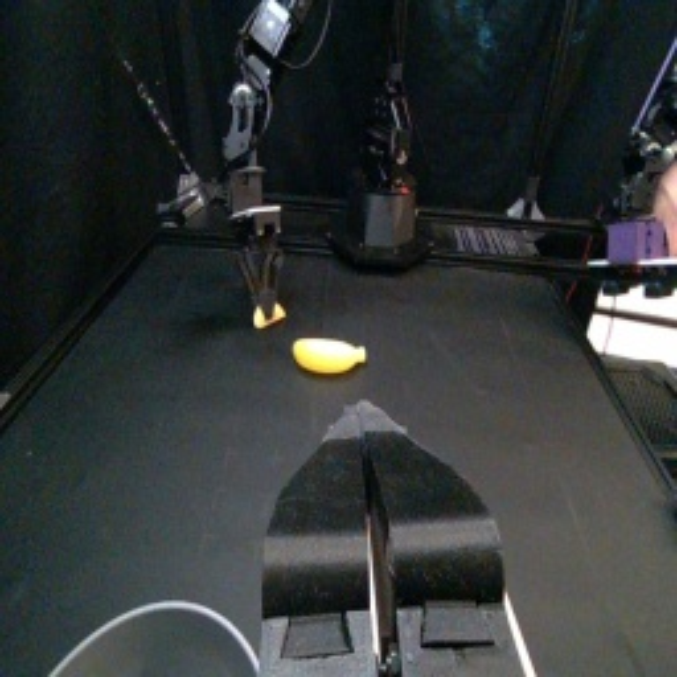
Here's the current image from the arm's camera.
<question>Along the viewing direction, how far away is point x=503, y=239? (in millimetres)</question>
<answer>799 millimetres</answer>
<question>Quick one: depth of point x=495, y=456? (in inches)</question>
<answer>16.4 inches</answer>
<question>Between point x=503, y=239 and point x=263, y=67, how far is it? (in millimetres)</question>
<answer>528 millimetres</answer>
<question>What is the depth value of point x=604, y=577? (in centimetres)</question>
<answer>33.2 centimetres</answer>
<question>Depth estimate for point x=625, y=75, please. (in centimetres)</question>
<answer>75.1 centimetres</answer>
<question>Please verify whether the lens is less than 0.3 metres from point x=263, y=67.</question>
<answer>no</answer>
